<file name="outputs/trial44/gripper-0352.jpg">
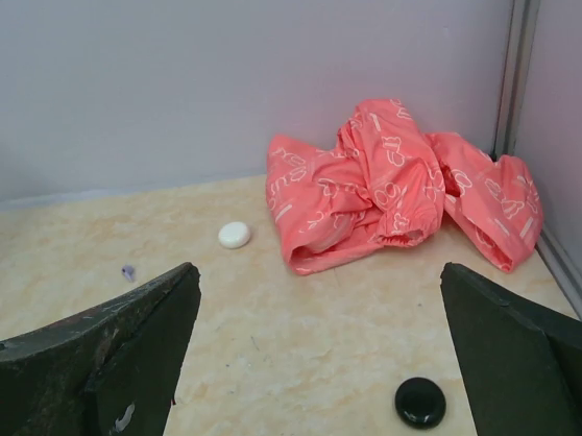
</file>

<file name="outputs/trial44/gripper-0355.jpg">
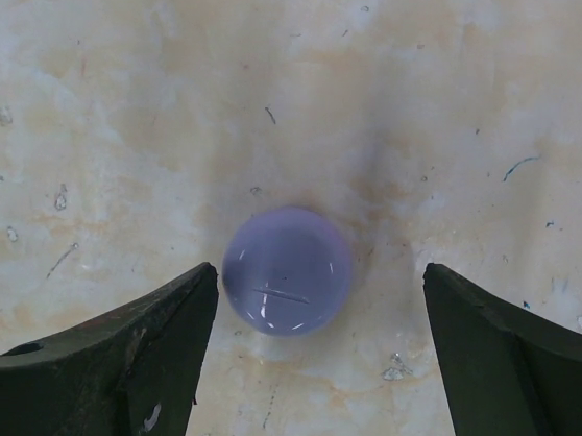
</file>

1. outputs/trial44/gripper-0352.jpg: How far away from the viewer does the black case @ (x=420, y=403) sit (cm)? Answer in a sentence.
Measured from the camera, the black case @ (x=420, y=403) is 39.0 centimetres away.
